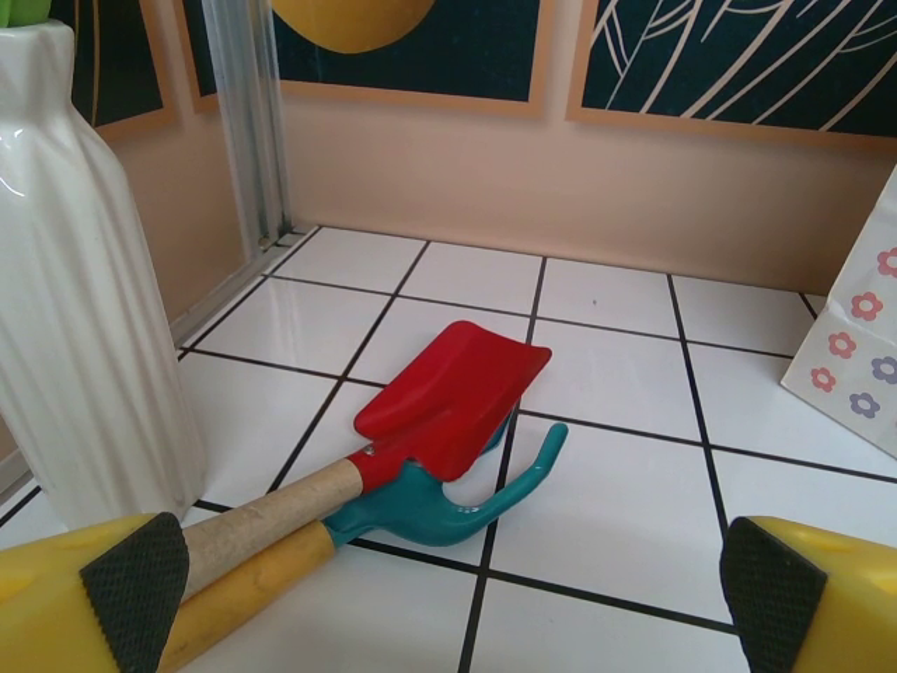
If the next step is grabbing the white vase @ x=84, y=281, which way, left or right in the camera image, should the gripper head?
Left
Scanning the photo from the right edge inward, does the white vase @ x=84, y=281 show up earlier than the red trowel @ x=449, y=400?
No
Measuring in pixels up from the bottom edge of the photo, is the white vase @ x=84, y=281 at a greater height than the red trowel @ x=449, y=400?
Yes
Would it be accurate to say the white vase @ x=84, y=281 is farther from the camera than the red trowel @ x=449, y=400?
No
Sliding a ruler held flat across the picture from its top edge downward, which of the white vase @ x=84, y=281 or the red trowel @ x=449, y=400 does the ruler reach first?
The white vase
